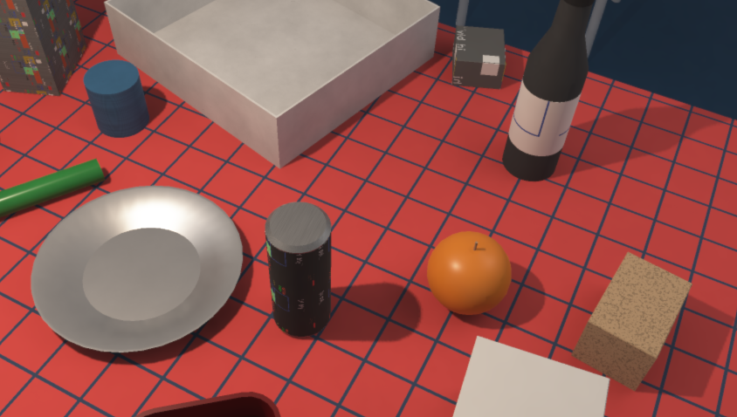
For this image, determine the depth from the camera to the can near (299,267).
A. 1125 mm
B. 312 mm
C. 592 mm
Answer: C
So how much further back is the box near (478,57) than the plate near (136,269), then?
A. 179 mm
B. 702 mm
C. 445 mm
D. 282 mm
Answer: A
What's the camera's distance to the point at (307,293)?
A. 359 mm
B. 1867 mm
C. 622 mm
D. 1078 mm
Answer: C
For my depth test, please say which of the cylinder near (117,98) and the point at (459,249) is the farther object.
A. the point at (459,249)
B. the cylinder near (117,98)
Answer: B
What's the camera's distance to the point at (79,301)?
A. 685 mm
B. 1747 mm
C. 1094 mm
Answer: A
